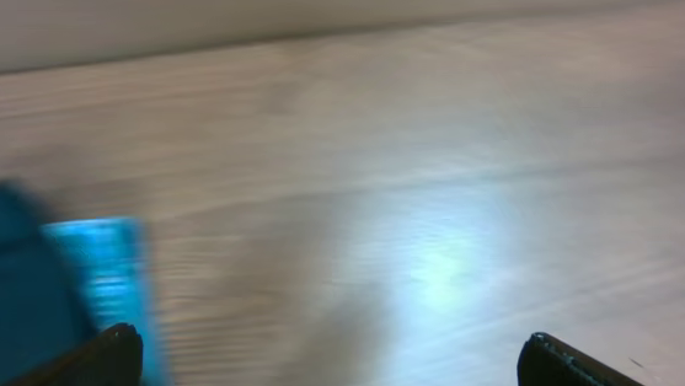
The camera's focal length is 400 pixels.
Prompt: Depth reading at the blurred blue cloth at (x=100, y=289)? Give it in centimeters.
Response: 31.5 cm

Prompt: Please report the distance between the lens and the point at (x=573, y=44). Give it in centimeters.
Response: 40.8 cm

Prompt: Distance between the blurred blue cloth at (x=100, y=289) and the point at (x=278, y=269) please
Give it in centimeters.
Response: 14.6 cm

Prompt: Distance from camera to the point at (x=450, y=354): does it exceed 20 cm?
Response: yes

